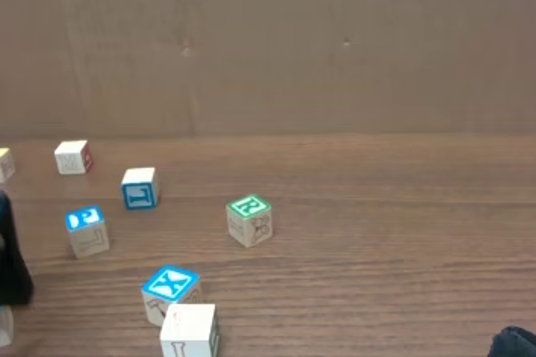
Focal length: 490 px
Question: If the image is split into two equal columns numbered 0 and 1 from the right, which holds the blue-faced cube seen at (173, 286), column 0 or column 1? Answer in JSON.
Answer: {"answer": "column 1"}

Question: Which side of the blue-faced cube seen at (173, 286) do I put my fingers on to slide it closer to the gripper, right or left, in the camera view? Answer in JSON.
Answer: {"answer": "left"}

